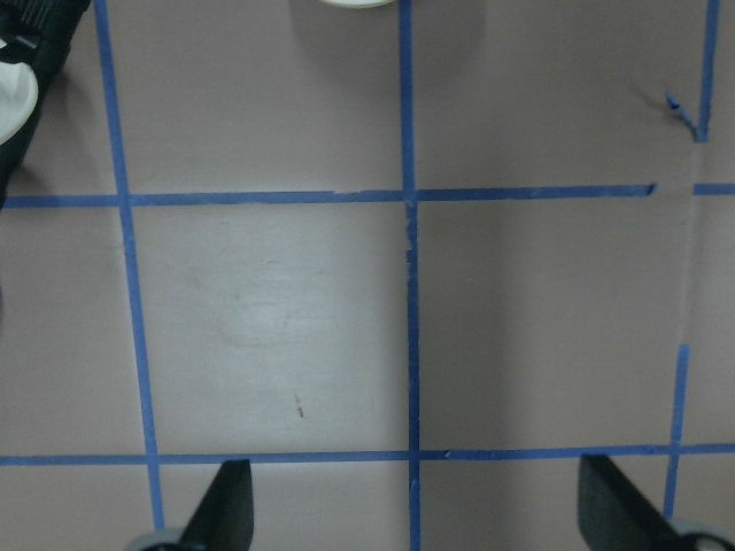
**Question:** The spot at (315, 532) — depth?
**Answer:** Roughly 50.5 centimeters from the viewpoint.

**Question:** Need depth of the spot at (595, 532) from the camera.
**Answer:** Depth: 13.5 centimeters.

**Question:** What distance is the spot at (154, 445) from the camera at?
**Answer:** Close to 48.7 centimeters.

**Question:** Can you estimate how far the spot at (279, 144) is from the spot at (324, 72)?
**Answer:** My estimate is 6.7 centimeters.

**Question:** What's the range from the camera to the spot at (324, 72)?
**Answer:** Estimated at 42.7 centimeters.

**Question:** How much is the distance from the spot at (154, 445) to the spot at (315, 532)?
**Answer:** Best guess: 17.0 centimeters.

